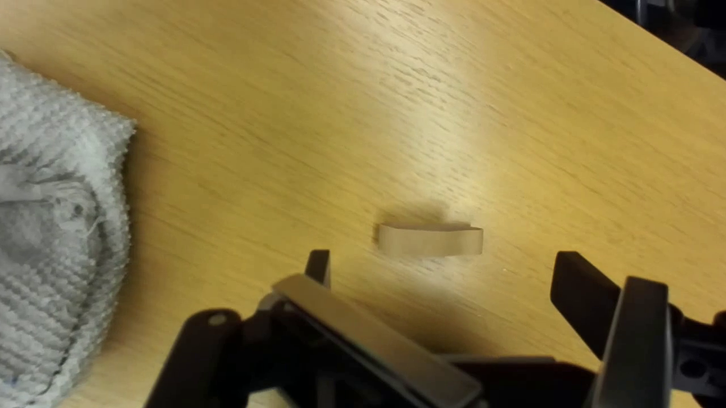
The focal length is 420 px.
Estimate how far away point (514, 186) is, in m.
0.231
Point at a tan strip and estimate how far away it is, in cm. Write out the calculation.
Pixel: (432, 239)
Edge pixels: (378, 239), (482, 239)
Apparent size = 482 − 378 = 104 px
Real size ≈ 5.4 cm
Depth = focal length × real size / apparent size = 420 × 5.4 / 104 = 21.8 cm
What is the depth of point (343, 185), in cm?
21.7
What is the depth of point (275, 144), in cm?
21.0
